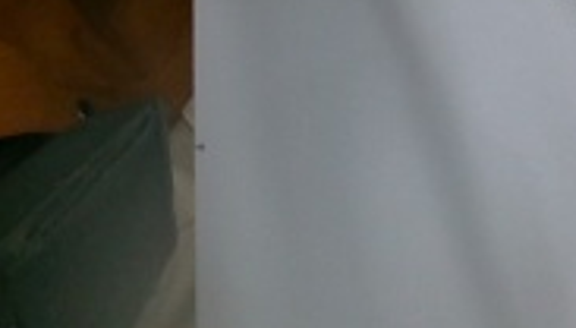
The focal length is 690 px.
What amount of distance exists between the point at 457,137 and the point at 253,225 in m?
0.07

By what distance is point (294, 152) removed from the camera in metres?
0.22

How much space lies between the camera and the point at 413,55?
0.717 feet

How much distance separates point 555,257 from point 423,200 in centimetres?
4.1

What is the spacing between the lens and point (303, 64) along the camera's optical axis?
229 millimetres

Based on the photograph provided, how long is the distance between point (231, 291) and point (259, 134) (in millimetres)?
49

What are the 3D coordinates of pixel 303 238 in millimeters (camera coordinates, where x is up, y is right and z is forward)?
(-22, 6, 211)

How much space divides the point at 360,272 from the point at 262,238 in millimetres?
32

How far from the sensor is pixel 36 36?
1.114 ft

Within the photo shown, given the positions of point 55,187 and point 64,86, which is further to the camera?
point 64,86

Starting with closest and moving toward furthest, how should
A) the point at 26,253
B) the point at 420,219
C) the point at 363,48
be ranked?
the point at 26,253 < the point at 420,219 < the point at 363,48

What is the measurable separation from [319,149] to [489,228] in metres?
0.06

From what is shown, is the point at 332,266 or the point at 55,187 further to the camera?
the point at 332,266

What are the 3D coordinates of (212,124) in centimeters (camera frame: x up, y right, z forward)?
(1.3, -2.4, 23.1)

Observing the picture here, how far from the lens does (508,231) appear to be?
7.62 inches

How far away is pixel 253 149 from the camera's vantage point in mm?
225

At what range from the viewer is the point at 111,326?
0.08m

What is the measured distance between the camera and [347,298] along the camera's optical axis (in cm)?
20.2

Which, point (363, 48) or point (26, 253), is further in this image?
point (363, 48)

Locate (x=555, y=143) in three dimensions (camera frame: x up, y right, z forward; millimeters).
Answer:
(6, 80, 196)

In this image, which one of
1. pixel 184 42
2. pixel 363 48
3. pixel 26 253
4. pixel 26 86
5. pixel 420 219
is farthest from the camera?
pixel 184 42

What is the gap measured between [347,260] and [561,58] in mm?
91

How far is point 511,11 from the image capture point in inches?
8.41
